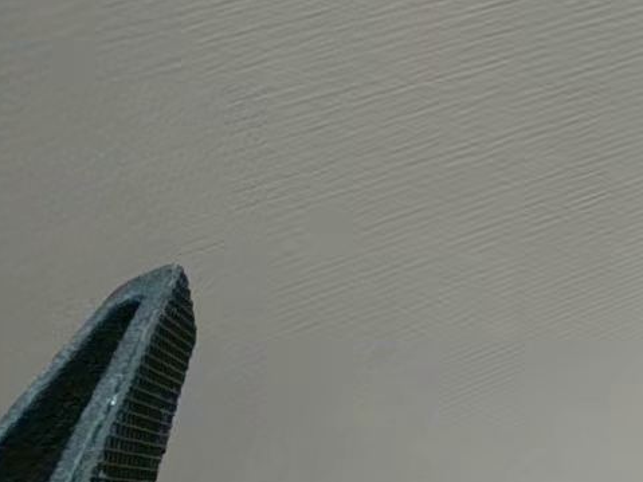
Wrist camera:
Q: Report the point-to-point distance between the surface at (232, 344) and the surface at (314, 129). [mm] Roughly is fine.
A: 49
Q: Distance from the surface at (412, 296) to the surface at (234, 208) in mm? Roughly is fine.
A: 48
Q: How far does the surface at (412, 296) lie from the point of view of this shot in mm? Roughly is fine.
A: 200
